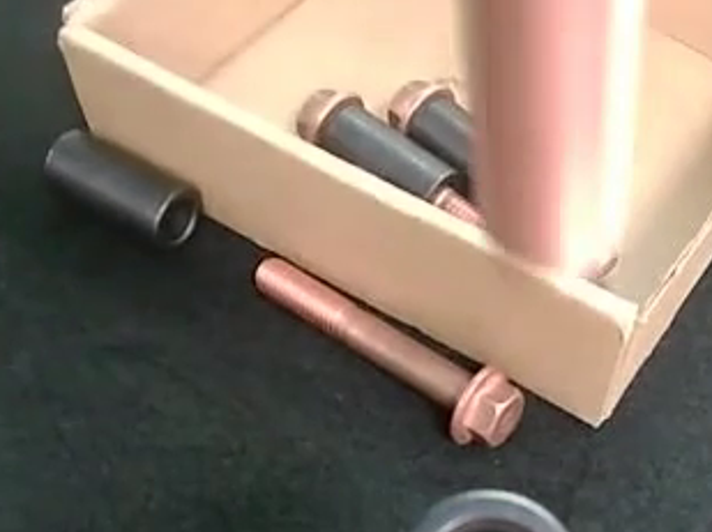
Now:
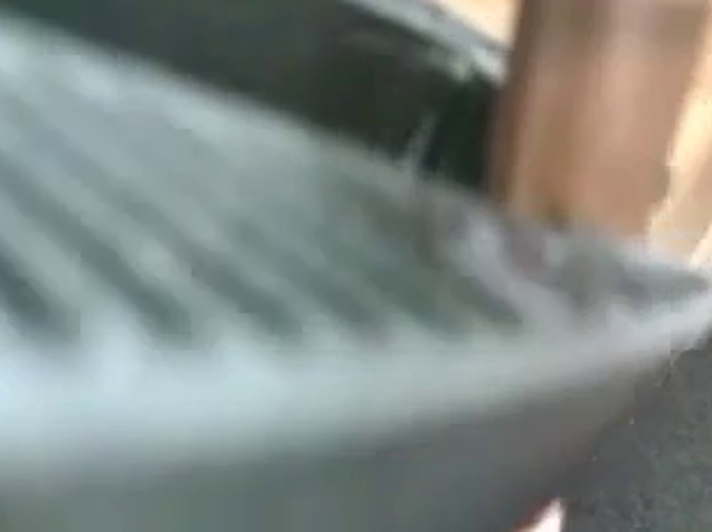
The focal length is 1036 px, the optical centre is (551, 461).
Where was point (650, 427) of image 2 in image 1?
[662, 396]
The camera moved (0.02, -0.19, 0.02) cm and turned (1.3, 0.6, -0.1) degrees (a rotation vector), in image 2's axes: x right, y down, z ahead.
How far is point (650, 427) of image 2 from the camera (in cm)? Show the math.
Same point in image 1: (662, 396)
Lens distortion: small
With the camera's turn undone = (662, 396) rotated by (-1.3, -0.6, 0.1) degrees = (651, 420)
Shift in y = 420 - 427 = -7 px, too small to triangulate
Depth by eye ≈ 26.7 cm
